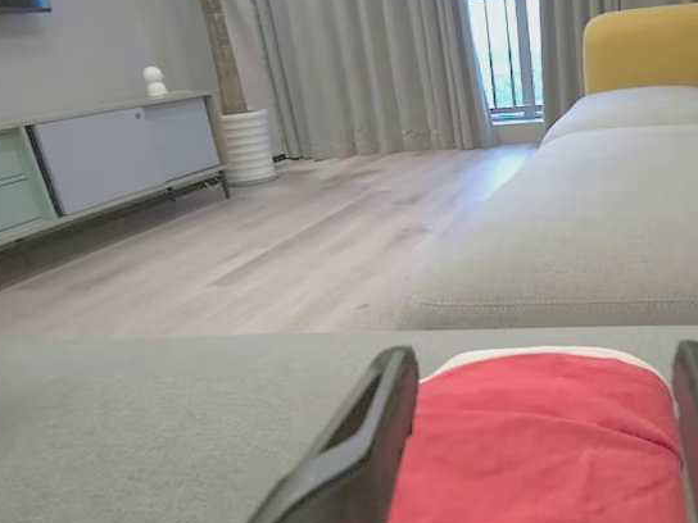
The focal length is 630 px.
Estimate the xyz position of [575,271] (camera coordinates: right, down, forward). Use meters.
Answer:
(0.239, 0.008, 0.651)

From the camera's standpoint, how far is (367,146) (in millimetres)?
4199

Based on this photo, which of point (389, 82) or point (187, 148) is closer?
point (187, 148)

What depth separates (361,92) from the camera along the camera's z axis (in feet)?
13.47

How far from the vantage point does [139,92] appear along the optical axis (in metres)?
3.44

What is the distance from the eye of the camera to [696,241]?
2.089ft

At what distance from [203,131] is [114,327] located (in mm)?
1593

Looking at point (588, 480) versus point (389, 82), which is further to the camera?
point (389, 82)

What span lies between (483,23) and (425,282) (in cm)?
345.5

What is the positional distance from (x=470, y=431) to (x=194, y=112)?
3111 millimetres

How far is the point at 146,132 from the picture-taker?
2.95 meters

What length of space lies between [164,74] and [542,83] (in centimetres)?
197.0

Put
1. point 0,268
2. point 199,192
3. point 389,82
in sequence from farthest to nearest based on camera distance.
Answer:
point 389,82 > point 199,192 > point 0,268

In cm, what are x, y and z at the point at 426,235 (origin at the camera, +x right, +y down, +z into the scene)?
(26.4, -9.3, 222.2)

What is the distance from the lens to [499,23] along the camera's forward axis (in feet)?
12.33

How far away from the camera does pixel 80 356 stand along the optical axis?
60.9 centimetres

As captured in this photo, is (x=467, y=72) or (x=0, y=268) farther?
(x=467, y=72)

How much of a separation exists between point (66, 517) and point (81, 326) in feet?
5.45

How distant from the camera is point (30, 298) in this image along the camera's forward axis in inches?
89.21

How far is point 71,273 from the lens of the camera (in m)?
2.49

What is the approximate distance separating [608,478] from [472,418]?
63mm

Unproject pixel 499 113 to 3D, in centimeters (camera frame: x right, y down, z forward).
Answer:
(91.6, -92.7, 390.6)

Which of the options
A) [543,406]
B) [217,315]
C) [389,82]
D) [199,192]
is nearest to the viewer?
[543,406]
